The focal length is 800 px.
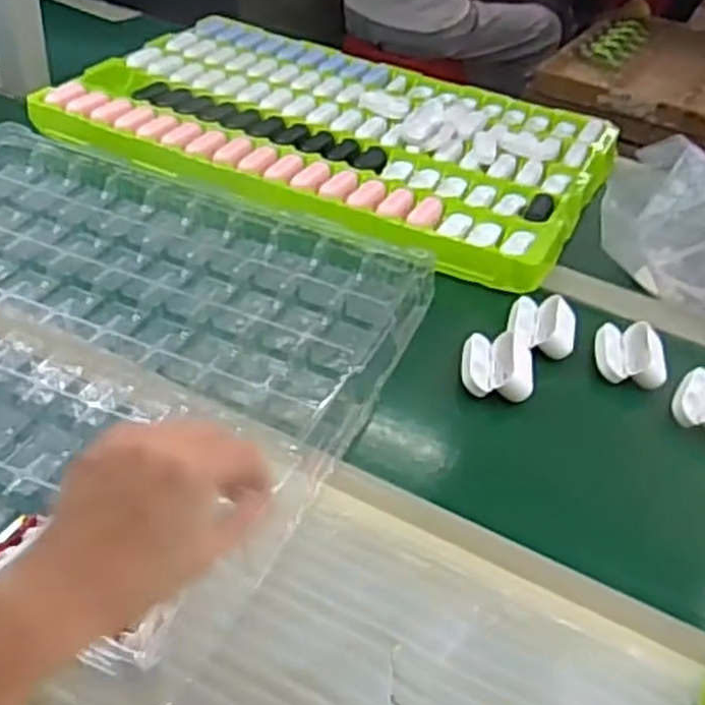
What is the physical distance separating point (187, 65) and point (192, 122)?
17.3 cm

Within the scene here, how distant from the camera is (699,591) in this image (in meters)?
0.52

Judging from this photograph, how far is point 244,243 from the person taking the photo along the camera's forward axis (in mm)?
731

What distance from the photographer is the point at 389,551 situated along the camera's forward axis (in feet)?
1.59

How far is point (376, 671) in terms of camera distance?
42.0 centimetres

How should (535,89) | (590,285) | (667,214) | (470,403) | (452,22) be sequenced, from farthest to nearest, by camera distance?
(452,22) > (535,89) > (590,285) > (667,214) > (470,403)

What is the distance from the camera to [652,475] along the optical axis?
0.60 meters

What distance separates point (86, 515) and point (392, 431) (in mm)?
353

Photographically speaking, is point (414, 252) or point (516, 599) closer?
point (516, 599)

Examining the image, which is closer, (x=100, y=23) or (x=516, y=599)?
(x=516, y=599)

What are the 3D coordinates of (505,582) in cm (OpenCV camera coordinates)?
(9.3, 14.0, 48.3)

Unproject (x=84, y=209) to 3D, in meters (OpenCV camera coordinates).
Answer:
(-0.246, -0.131, 0.733)

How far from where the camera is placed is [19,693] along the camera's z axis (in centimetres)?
28.1

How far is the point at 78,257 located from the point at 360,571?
0.37 metres

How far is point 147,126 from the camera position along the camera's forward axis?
0.87 meters

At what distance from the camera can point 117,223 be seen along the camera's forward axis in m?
0.71

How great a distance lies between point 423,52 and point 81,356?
1800mm

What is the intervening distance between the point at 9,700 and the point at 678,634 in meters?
0.37

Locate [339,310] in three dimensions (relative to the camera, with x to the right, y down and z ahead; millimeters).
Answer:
(-11, -33, 655)

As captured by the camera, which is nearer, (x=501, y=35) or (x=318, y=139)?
(x=318, y=139)

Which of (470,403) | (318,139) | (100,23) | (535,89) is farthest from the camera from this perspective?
(535,89)

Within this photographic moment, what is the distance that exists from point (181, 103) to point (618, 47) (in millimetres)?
1496

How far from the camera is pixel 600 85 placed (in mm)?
1780
